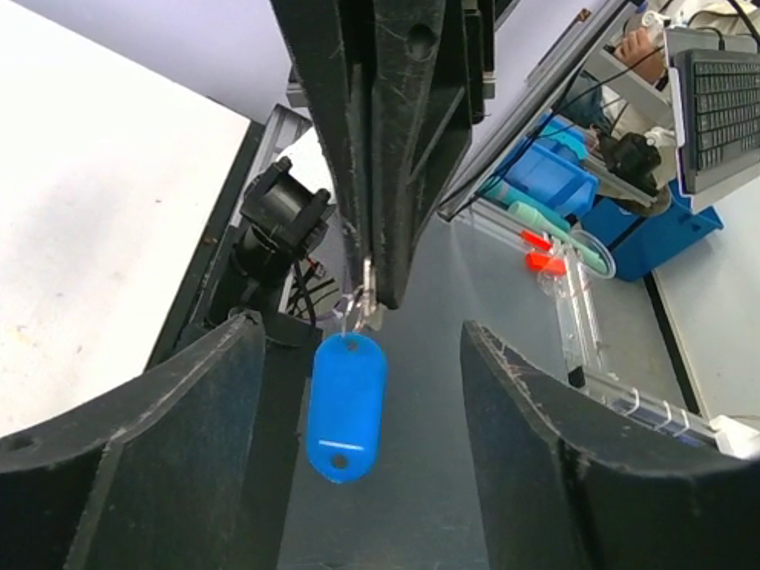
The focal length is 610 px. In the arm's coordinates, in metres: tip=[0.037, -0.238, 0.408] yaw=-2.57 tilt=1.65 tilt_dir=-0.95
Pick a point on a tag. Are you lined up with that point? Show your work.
Tag: at (347, 406)
Spot straight below the gripper: below the image
Error right in the image ≈ 0.016 m
Error up in the image ≈ 0.001 m
Image right, in the arm's axes = (cos(yaw), sin(yaw)) = (cos(-2.57), sin(-2.57)) = (-0.841, -0.541)
Image up, in the arm's axes = (-sin(yaw), cos(yaw)) = (0.541, -0.841)
Move = error right × image right + error up × image up = 0.016 × (-0.841, -0.541) + 0.001 × (0.541, -0.841) = (-0.013, -0.009) m
New position = tip + move = (0.037, -0.238) + (-0.013, -0.009) = (0.024, -0.247) m
Length of the move = √((-0.013)² + (-0.009)²) = 0.016 m
Lined up (within 0.02 m)? 0.016 < 0.02, so yes
